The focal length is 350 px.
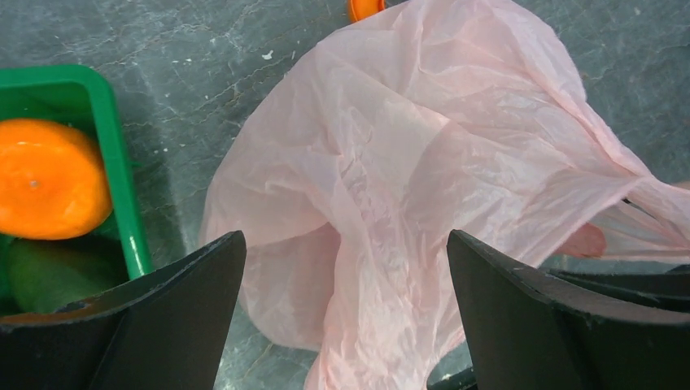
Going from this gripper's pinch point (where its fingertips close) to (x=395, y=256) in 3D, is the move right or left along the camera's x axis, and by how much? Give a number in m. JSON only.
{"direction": "right", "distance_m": 0.029}

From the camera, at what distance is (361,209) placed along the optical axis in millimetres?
208

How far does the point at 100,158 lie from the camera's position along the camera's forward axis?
233 mm

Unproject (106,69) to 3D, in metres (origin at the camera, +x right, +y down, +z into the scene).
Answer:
(-0.192, -0.100, 0.275)

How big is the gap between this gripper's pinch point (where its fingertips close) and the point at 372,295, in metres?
0.074

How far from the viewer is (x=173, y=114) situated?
28.9cm

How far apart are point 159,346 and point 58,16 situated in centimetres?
30.9

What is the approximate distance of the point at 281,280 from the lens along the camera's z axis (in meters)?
0.226

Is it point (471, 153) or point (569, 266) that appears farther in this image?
point (569, 266)

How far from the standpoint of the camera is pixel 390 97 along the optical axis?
0.233 metres

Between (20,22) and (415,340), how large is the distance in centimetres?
35.9

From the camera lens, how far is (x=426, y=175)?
8.81 inches

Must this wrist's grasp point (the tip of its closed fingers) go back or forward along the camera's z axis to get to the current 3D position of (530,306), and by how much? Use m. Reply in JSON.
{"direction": "back", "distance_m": 0.068}

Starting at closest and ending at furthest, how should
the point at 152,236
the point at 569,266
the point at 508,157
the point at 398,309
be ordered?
the point at 398,309 < the point at 508,157 < the point at 152,236 < the point at 569,266

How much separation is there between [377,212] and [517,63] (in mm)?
136

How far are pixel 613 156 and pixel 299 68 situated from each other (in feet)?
0.744

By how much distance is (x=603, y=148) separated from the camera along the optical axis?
0.807 feet

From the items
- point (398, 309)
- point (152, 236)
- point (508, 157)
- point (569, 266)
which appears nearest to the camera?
point (398, 309)

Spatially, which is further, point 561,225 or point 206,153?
point 206,153

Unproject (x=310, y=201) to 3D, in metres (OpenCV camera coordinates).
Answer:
(-0.024, 0.003, 0.212)

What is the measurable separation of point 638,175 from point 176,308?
288 millimetres

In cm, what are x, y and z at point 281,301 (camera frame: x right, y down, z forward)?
(-4.6, 6.9, 23.1)

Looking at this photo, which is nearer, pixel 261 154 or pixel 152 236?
pixel 261 154

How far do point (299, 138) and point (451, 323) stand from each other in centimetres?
15.0

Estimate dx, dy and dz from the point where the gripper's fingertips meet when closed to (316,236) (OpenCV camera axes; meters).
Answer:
(-0.019, 0.006, 0.065)

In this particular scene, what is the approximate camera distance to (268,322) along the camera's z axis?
0.237 meters

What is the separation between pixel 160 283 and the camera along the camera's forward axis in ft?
0.292
